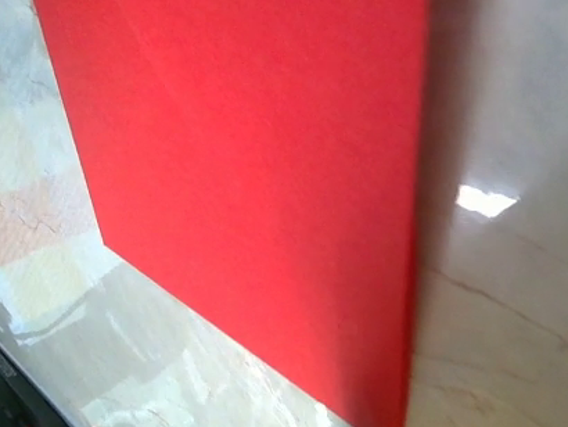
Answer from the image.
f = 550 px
[request] Is the surface at (214, 316) out past 8.8 centimetres from the camera? (Y/N)
[reply] Y
[request] Looking at this photo, is the surface at (470, 352) farther from the camera than the surface at (137, 139)? (Y/N)
[reply] N
[request] I'm wondering how far the surface at (214, 316) is from the surface at (353, 198). Say it as you would aloud.
[reply] Six centimetres
